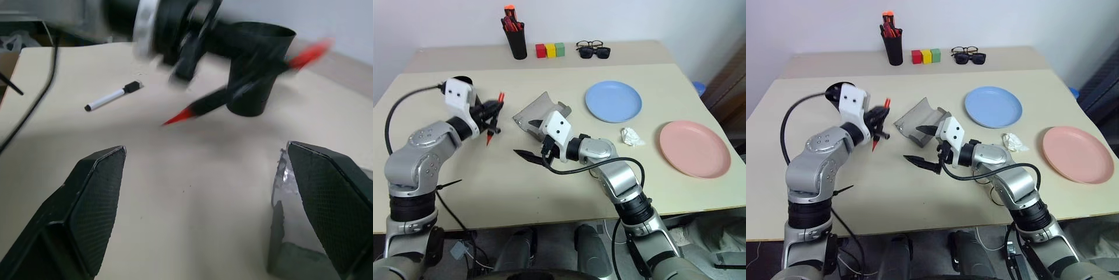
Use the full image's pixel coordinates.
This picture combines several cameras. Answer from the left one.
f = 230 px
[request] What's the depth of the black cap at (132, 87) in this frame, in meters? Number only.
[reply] 0.378
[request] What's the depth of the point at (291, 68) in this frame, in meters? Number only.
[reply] 0.191
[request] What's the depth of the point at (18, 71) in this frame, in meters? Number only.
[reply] 0.410
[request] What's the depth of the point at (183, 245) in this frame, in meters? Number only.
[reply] 0.180
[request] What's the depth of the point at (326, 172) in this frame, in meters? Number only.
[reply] 0.074
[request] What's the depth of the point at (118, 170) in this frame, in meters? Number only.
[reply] 0.092
